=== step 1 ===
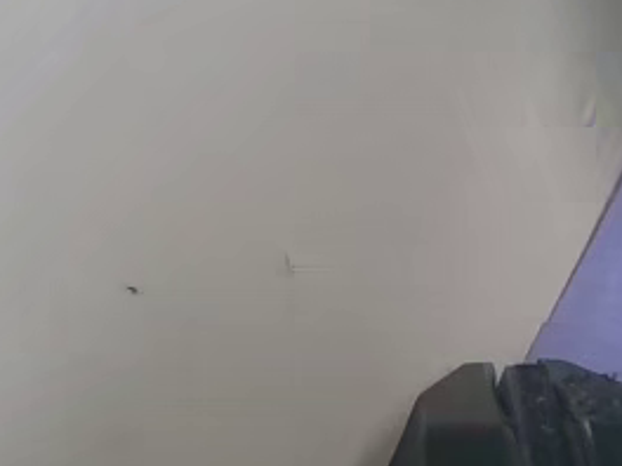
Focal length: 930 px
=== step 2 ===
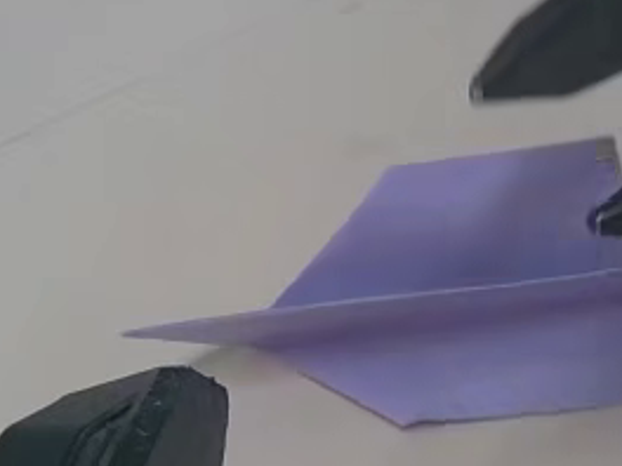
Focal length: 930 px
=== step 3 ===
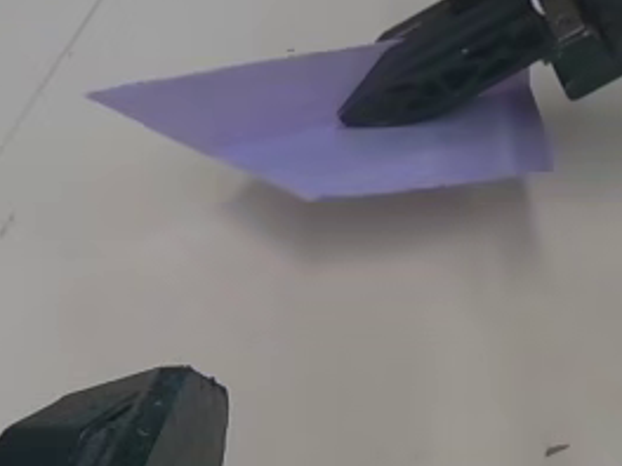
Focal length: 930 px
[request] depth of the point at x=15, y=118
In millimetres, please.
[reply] approximately 424 mm
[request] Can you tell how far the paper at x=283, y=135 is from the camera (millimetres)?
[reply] approximately 325 mm
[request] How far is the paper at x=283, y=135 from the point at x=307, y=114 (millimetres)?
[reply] approximately 11 mm
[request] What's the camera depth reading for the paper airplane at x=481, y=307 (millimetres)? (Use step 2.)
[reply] approximately 242 mm
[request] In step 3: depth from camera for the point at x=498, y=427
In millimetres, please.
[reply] approximately 239 mm
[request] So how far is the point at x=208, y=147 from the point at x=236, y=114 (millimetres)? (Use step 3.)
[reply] approximately 16 mm
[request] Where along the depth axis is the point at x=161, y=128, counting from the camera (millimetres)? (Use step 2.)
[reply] approximately 359 mm
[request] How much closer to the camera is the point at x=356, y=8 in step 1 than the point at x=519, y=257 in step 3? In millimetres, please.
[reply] 161 mm
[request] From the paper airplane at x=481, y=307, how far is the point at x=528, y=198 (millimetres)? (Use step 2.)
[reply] approximately 58 mm
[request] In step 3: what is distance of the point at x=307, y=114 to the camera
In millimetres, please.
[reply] approximately 323 mm
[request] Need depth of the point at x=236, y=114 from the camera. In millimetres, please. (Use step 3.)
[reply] approximately 326 mm
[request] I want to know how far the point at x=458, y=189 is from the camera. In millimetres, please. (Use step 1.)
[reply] approximately 110 mm
